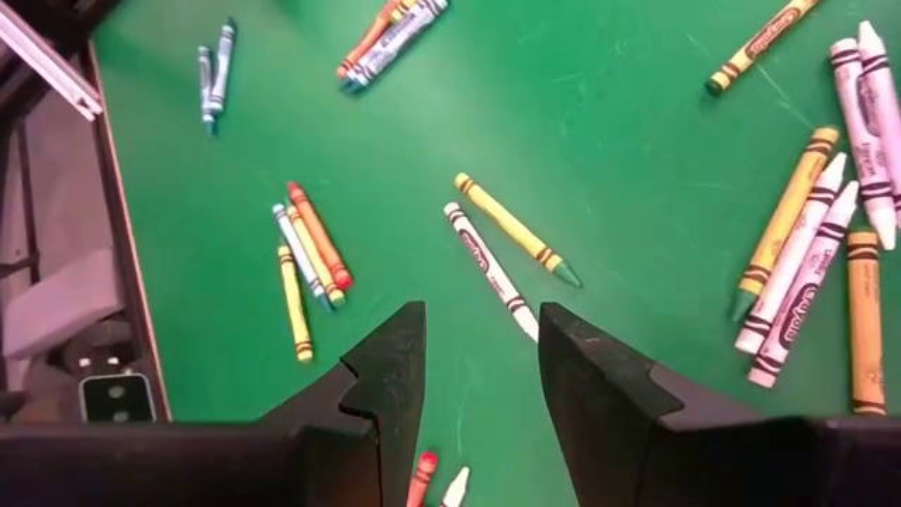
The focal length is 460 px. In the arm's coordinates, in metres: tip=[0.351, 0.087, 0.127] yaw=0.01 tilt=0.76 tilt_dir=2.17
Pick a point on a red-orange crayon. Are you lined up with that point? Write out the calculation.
Red-orange crayon: pixel (332, 261)
Spot straight below the gripper: (595, 349)
Offset right in the picture: about -0.151 m
Offset up in the picture: about 0.056 m
Picture right, in the arm's axes = (cos(yaw), sin(yaw)) = (cos(0.01), sin(0.01)) = (1.000, 0.010)
Picture up, in the arm's axes = (-sin(yaw), cos(yaw)) = (-0.010, 1.000)
Move = offset right * picture right + offset up * picture up = -0.151 * (1.000, 0.010) + 0.056 * (-0.010, 1.000) = (-0.152, 0.054) m
Goal = tip + move = (0.351, 0.087) + (-0.152, 0.054) = (0.199, 0.141) m
Length of the move = sqrt((-0.152)^2 + 0.054^2) = 0.161 m
Lined up (within 0.02 m)? 0.161 >= 0.02, so no
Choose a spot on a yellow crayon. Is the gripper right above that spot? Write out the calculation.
Yellow crayon: pixel (539, 251)
Spot straight below the gripper: (595, 349)
Offset right in the picture: about -0.023 m
Offset up in the picture: about 0.048 m
Picture right, in the arm's axes = (cos(yaw), sin(yaw)) = (cos(0.01), sin(0.01)) = (1.000, 0.010)
Picture up, in the arm's axes = (-sin(yaw), cos(yaw)) = (-0.010, 1.000)
Move = offset right * picture right + offset up * picture up = -0.023 * (1.000, 0.010) + 0.048 * (-0.010, 1.000) = (-0.023, 0.048) m
Goal = tip + move = (0.351, 0.087) + (-0.023, 0.048) = (0.328, 0.135) m
Length of the move = sqrt((-0.023)^2 + 0.048^2) = 0.053 m
Lined up (within 0.02 m)? 0.053 >= 0.02, so no
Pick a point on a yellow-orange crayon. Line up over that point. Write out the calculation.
Yellow-orange crayon: pixel (824, 138)
Spot straight below the gripper: (595, 349)
Offset right in the picture: about 0.102 m
Offset up in the picture: about 0.085 m
Picture right, in the arm's axes = (cos(yaw), sin(yaw)) = (cos(0.01), sin(0.01)) = (1.000, 0.010)
Picture up, in the arm's axes = (-sin(yaw), cos(yaw)) = (-0.010, 1.000)
Move = offset right * picture right + offset up * picture up = 0.102 * (1.000, 0.010) + 0.085 * (-0.010, 1.000) = (0.101, 0.086) m
Goal = tip + move = (0.351, 0.087) + (0.101, 0.086) = (0.452, 0.173) m
Length of the move = sqrt(0.101^2 + 0.086^2) = 0.133 m
Lined up already (within 0.02 m)? 0.133 >= 0.02, so no
